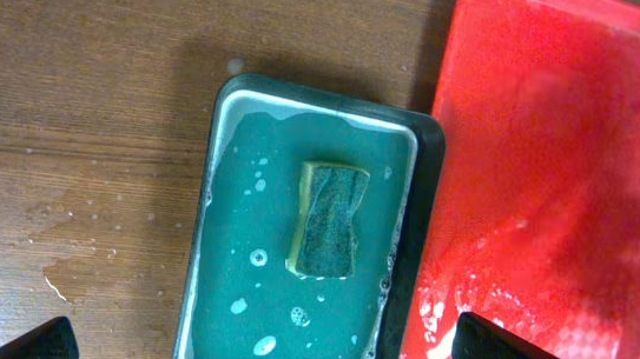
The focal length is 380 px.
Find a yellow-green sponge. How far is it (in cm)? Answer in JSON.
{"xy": [331, 219], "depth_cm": 31.6}
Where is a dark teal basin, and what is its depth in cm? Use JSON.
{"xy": [421, 221], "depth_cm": 33.0}
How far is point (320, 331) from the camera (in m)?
0.341
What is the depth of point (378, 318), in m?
0.347
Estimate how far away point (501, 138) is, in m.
0.364
